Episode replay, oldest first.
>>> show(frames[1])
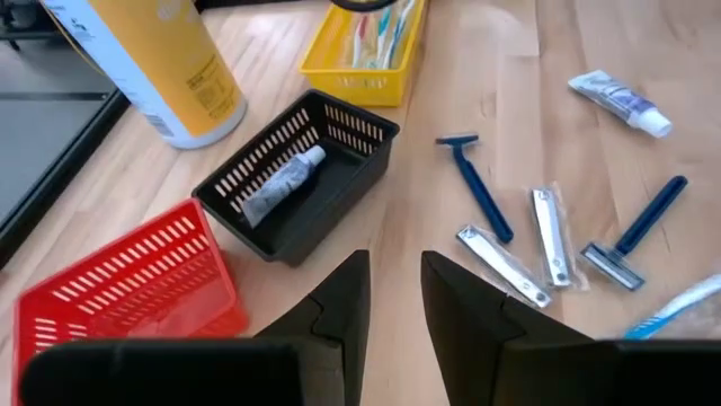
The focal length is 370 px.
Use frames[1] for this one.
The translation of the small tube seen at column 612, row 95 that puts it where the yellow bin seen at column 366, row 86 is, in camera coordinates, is 22.6 centimeters to the left, 2.2 centimeters up and 4.6 centimeters forward.
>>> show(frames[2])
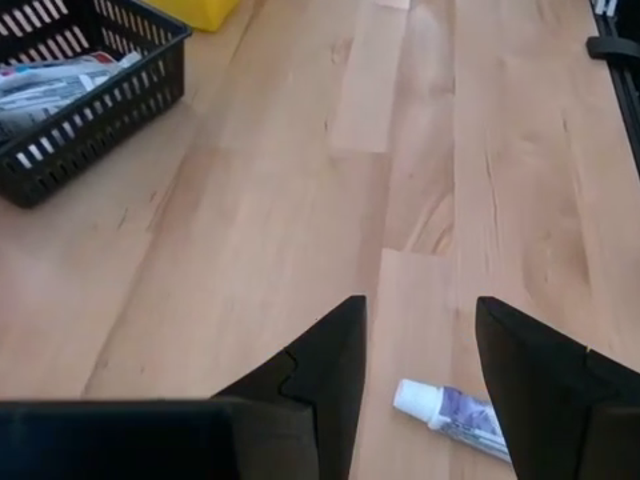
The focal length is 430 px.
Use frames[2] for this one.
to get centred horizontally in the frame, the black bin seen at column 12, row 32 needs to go right.
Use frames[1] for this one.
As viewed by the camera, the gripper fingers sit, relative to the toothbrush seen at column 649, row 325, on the left.
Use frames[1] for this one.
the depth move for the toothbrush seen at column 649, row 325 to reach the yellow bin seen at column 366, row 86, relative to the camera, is farther
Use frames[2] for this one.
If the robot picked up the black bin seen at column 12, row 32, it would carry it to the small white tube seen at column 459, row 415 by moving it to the right in the frame.
